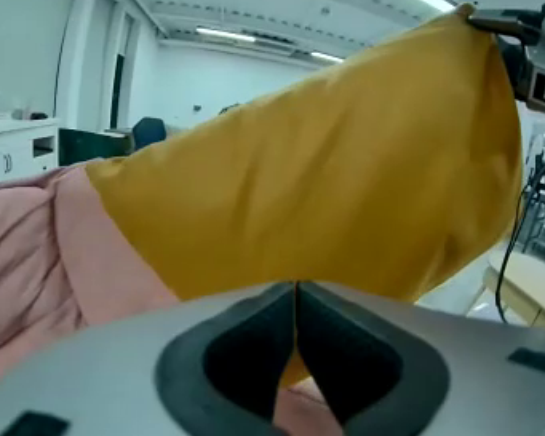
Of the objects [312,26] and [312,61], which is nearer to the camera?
[312,26]

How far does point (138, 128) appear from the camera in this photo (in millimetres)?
2670

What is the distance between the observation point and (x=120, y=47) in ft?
10.289

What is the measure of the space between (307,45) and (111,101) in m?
3.885

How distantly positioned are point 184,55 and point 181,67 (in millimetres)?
287

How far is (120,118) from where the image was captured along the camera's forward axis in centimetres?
380.1

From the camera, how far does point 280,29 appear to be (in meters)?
3.496

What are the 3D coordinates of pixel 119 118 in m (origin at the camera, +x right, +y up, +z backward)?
(-2.882, 1.696, -3.789)

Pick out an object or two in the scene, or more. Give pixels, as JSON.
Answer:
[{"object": "orange pillow", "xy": [323, 190]}]

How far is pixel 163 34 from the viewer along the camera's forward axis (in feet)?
12.797

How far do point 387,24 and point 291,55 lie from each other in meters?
2.246

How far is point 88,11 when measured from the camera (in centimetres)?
183.6

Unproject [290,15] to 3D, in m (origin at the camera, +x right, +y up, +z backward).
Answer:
(0.249, 3.398, -3.115)

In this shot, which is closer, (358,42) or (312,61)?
(358,42)

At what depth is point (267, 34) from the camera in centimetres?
384.5

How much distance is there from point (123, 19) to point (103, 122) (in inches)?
72.76

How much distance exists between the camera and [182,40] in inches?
156.14
